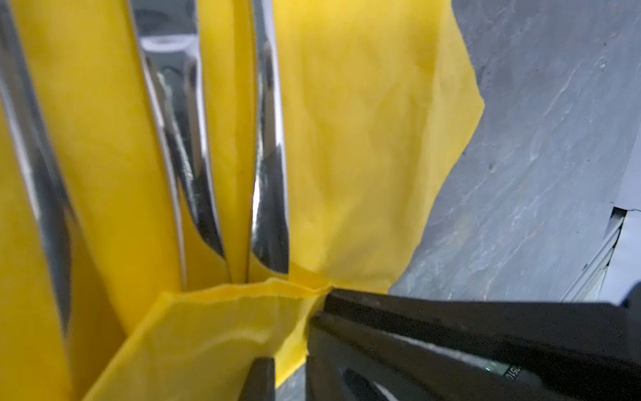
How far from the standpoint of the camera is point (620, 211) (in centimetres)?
51.3

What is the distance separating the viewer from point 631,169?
0.468 meters

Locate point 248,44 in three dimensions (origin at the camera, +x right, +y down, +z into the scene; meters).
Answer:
(-0.015, -0.031, 0.072)

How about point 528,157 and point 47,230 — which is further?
point 528,157

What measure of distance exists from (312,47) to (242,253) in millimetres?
51

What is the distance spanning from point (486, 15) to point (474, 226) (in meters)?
0.097

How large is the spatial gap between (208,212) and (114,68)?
0.111 ft

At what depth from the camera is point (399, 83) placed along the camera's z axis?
0.361 ft

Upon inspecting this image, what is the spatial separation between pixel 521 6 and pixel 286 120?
126mm

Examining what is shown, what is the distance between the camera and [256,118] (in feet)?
0.258

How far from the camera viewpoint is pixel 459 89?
13.7cm

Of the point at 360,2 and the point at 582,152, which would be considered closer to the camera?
the point at 360,2

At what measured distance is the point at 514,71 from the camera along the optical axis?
168mm

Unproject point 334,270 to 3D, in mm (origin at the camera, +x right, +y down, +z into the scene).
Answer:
(4, 21, 120)

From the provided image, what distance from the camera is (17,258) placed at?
58mm

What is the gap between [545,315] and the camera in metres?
0.101

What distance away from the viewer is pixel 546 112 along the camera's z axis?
0.210 m

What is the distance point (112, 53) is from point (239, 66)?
0.082ft

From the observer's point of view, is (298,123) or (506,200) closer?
(298,123)

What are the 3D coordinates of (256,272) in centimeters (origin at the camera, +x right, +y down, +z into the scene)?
(-1.7, 1.7, 9.2)

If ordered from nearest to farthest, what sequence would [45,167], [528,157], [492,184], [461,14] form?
[45,167] → [461,14] → [492,184] → [528,157]

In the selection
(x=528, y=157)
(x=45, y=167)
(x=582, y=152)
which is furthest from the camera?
(x=582, y=152)

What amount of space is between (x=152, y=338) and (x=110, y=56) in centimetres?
5.3
